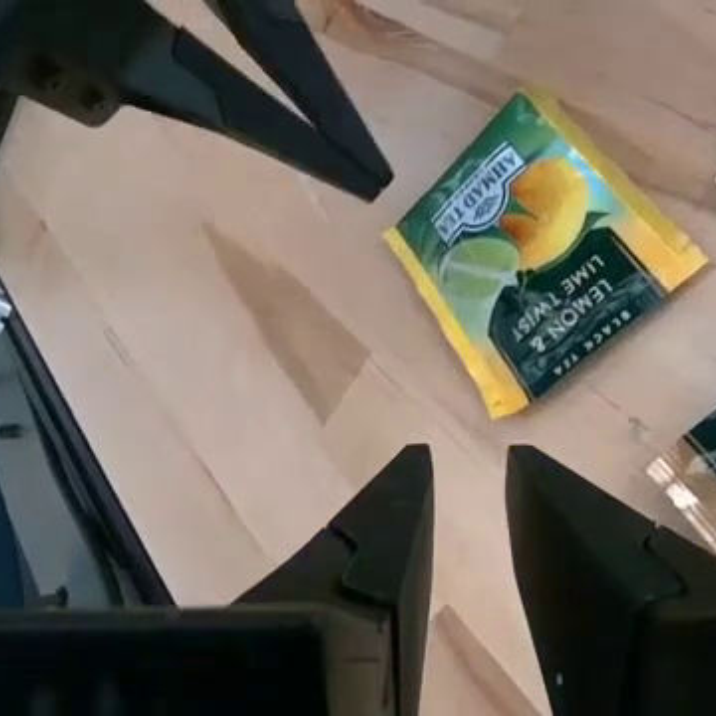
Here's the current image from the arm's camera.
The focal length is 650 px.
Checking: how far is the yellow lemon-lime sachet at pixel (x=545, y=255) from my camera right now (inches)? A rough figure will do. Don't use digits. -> Seven inches
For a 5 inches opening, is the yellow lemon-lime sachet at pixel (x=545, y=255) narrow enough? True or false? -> True
